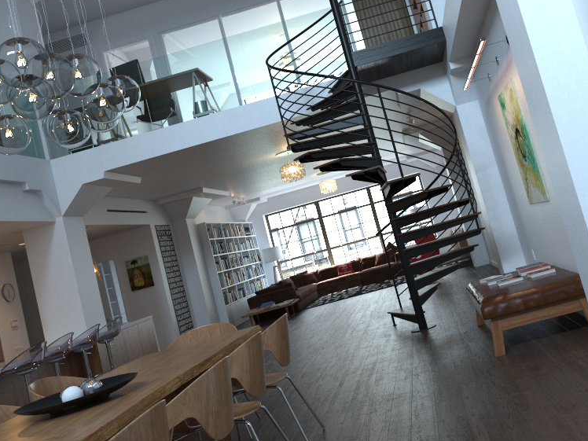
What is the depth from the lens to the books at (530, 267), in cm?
687.7
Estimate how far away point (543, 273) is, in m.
6.214
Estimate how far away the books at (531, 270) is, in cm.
656.2
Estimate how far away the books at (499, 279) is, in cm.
654.0
